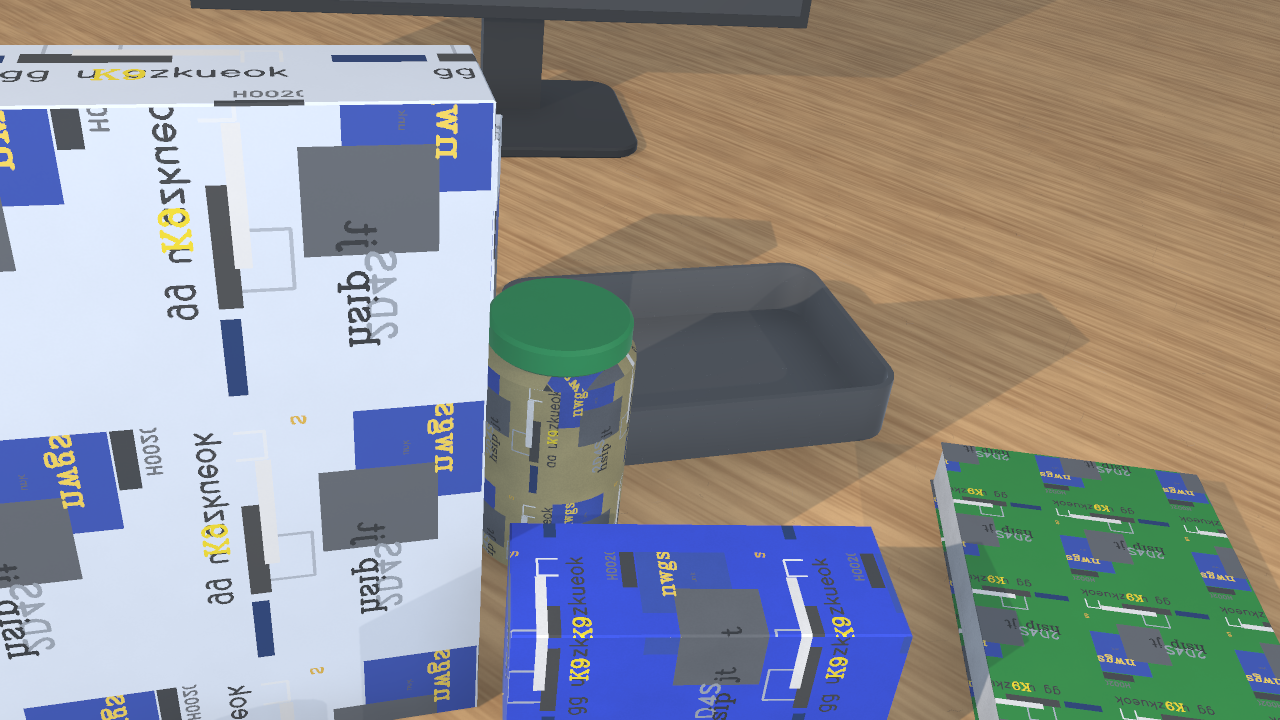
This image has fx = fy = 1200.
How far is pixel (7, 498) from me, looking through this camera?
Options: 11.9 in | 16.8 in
16.8 in
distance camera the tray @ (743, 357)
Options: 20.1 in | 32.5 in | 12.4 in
32.5 in
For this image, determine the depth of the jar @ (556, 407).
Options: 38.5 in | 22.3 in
22.3 in
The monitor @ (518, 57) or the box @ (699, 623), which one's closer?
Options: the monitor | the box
the box
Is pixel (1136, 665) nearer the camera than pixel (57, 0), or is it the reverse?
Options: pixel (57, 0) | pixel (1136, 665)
pixel (1136, 665)
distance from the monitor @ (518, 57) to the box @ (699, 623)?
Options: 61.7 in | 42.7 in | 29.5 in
29.5 in
